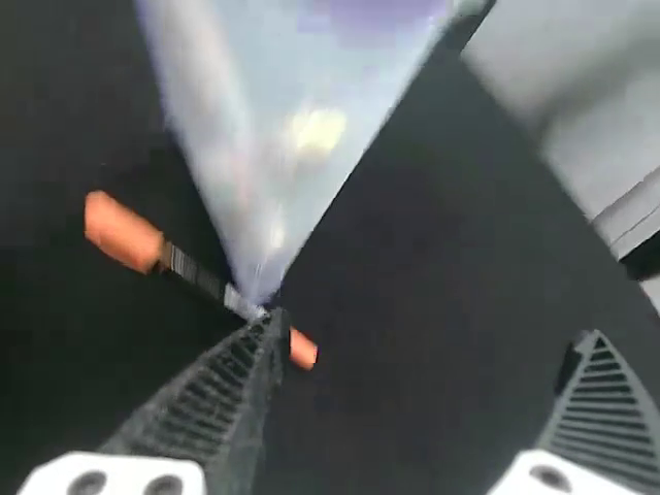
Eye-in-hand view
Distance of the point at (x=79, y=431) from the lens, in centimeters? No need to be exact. 20 cm
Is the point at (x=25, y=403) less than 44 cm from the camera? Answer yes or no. Yes
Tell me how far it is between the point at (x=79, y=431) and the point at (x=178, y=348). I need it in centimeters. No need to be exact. 5 cm
